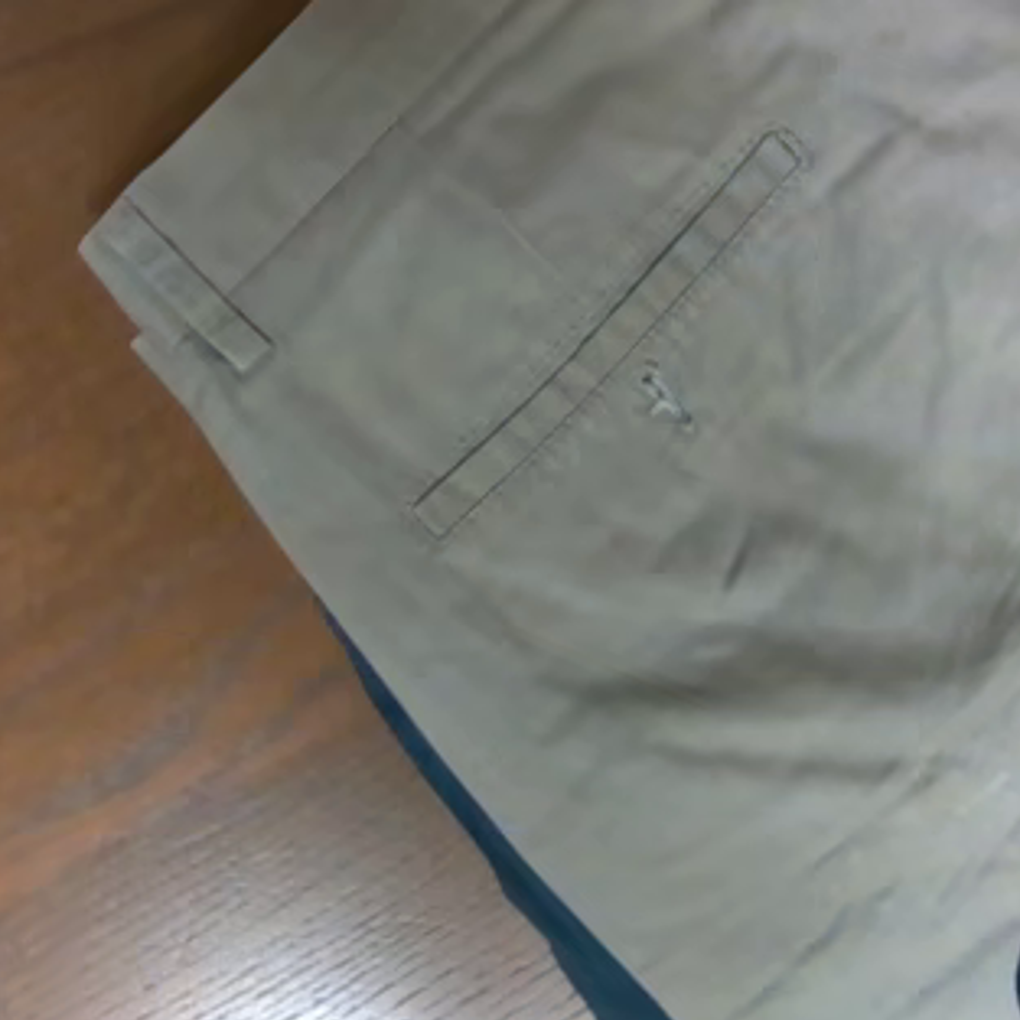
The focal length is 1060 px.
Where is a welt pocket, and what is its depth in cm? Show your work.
Location: (773, 161)
Opposite edges: (427, 528), (796, 141)
Apparent size = √((796 - 427)² + (528 - 141)²) = 535 px
True size ≈ 13.7 cm
Distance from the camera = focal length × true size / apparent size = 1060 × 13.7 / 535 = 27.1 cm
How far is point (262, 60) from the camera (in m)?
0.26
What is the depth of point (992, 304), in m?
0.28
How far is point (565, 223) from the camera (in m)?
0.27
